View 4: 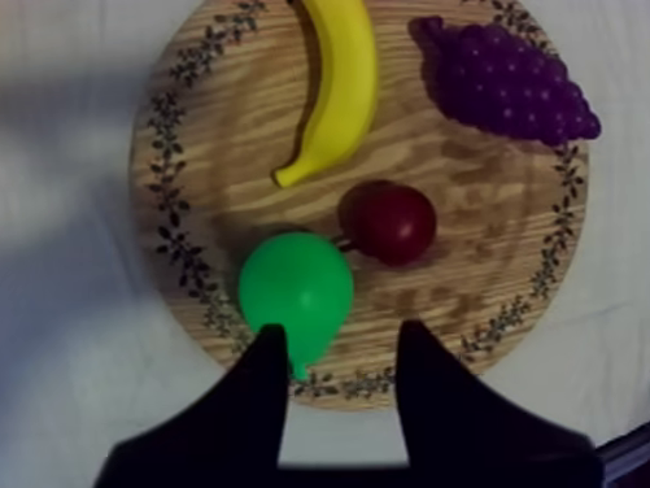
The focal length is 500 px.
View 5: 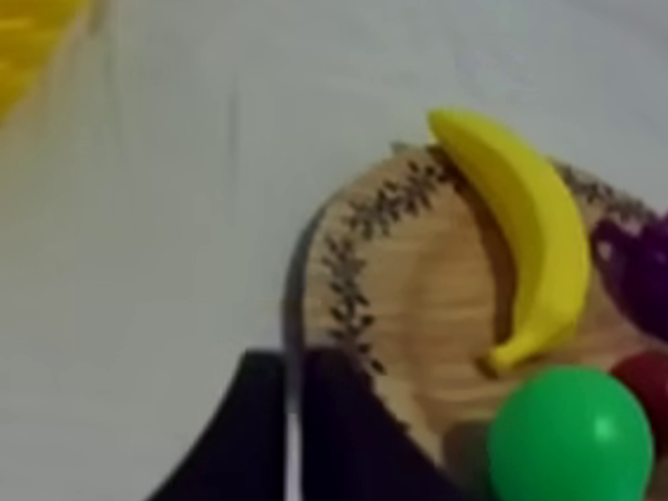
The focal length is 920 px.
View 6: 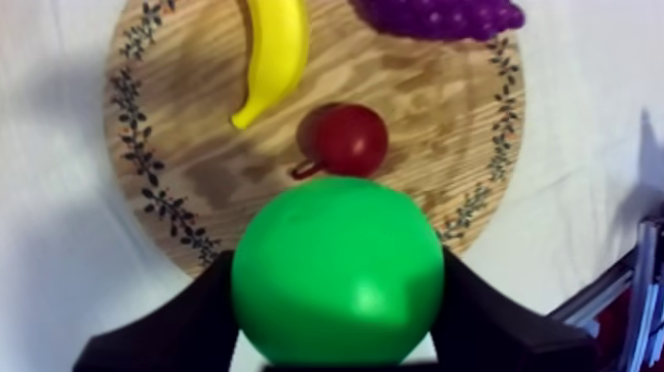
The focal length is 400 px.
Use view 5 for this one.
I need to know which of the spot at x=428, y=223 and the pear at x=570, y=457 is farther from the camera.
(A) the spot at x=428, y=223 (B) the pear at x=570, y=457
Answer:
(A)
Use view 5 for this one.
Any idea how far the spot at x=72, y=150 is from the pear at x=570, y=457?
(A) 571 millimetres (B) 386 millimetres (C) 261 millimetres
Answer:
(C)
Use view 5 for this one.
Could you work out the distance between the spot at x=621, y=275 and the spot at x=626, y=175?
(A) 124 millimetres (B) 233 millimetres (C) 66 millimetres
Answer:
(A)
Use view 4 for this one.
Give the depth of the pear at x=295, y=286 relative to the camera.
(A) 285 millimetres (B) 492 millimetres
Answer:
(A)
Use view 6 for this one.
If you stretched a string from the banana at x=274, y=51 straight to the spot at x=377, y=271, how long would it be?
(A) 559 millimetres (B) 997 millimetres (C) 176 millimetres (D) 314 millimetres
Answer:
(C)
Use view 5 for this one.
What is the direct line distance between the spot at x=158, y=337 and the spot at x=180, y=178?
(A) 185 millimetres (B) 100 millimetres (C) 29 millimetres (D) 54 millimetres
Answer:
(B)
